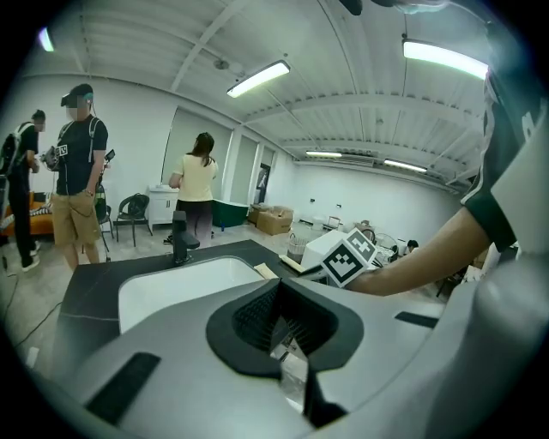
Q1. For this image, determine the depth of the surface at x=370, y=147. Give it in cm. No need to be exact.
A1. It's 267 cm away.

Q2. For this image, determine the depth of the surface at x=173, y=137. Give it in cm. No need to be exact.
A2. It's 202 cm away.

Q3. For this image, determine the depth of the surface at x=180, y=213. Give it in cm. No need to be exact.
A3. It's 39 cm away.

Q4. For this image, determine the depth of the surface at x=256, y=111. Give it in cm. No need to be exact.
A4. It's 260 cm away.

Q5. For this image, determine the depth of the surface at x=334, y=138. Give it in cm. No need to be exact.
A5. It's 312 cm away.

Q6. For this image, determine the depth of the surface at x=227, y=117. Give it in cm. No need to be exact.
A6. It's 270 cm away.

